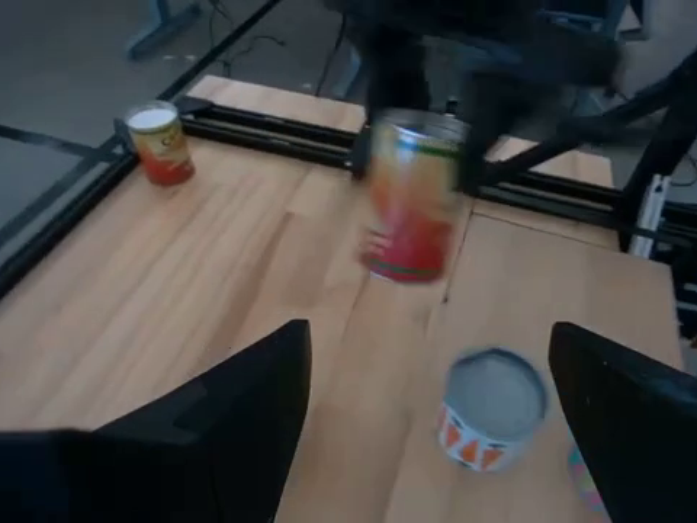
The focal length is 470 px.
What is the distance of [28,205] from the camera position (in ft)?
6.860

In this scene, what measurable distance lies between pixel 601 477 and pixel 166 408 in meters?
0.076

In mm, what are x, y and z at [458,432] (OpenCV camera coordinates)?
(69, 107, 286)

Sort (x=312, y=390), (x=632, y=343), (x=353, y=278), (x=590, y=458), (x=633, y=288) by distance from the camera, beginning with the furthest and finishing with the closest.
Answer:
(x=353, y=278) > (x=312, y=390) > (x=633, y=288) > (x=632, y=343) > (x=590, y=458)

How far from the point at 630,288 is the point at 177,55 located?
10.252 feet

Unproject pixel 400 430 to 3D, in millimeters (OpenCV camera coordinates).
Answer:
(54, 174, 478)

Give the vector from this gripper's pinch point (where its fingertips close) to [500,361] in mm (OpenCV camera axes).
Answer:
(80, 46, 196)

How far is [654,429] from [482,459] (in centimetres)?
24.7

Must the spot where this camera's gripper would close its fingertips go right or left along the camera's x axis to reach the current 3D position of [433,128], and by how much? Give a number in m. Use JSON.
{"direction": "right", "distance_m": 0.027}

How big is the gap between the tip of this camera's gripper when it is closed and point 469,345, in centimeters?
28.2

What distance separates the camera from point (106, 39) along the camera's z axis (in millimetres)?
3063

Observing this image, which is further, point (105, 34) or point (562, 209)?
point (105, 34)

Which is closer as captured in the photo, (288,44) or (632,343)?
(632,343)

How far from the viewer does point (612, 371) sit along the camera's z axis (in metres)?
0.078

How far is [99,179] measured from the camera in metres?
0.708

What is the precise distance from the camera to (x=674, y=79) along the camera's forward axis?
20.43 inches

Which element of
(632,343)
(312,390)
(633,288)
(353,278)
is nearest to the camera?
(632,343)

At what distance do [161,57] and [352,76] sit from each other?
1.149 metres

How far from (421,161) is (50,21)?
3810mm

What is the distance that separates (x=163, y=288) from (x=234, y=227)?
0.128m

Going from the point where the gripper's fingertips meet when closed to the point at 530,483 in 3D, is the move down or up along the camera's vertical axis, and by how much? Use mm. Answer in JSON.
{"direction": "down", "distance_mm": 130}

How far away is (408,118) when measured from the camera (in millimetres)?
274

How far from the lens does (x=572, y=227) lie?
2.225ft

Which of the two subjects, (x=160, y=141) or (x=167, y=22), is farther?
(x=167, y=22)

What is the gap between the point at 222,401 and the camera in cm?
6.8

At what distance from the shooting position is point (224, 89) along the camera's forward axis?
90.4cm

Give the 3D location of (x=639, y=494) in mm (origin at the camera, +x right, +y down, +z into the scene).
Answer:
(47, 38, 71)
